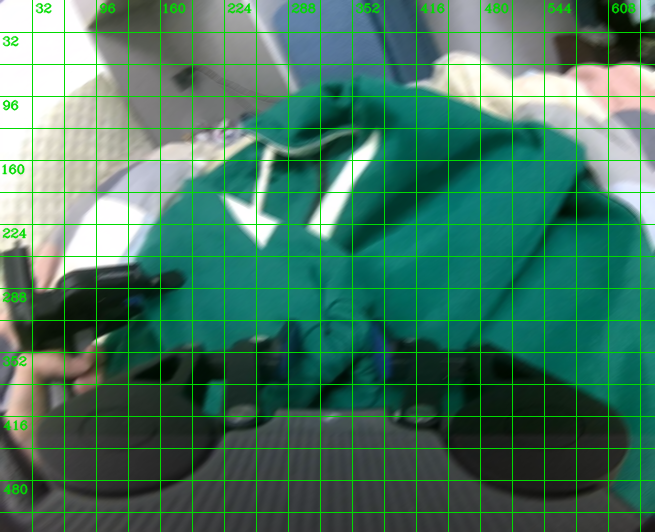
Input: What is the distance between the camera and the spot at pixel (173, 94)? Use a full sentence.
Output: The image puts the spot at pixel (173, 94) at a depth of 108.1 centimeters.
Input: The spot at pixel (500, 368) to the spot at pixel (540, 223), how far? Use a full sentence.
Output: A straight line from the spot at pixel (500, 368) to the spot at pixel (540, 223) would be 11.0 centimeters long.
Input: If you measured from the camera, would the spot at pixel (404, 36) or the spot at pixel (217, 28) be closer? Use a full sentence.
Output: In this photo, of the spot at pixel (404, 36) and the spot at pixel (217, 28), the one closer to the camera is the spot at pixel (217, 28).
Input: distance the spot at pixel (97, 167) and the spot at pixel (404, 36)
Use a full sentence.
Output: Measured point to point, the spot at pixel (97, 167) and the spot at pixel (404, 36) are 167.3 centimeters apart.
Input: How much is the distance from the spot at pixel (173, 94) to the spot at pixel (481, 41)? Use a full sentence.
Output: The distance from the spot at pixel (173, 94) to the spot at pixel (481, 41) is 177.3 centimeters.
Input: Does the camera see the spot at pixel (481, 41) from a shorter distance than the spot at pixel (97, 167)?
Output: no
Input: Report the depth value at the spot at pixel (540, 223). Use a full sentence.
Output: The image puts the spot at pixel (540, 223) at a depth of 14.4 centimeters.
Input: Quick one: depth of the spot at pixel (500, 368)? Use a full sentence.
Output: Relative to the camera, the spot at pixel (500, 368) sits at a depth of 7.5 centimeters.
